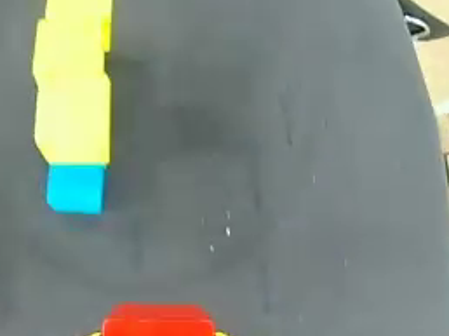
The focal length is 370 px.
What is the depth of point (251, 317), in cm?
22.9
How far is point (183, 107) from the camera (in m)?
0.243
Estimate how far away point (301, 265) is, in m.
0.239
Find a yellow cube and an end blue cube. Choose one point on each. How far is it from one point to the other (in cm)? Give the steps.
Yellow cube: pixel (73, 108), depth ≈ 14.3 cm
End blue cube: pixel (77, 187), depth ≈ 19.6 cm
Offset in the image plane ≈ 3.2 cm
Depth offset = 19.6 − 14.3 = 5.3 cm
Distance = √(offset in the image plane² + depth offset²) = √(3.2² + 5.3²) = 6.2 cm
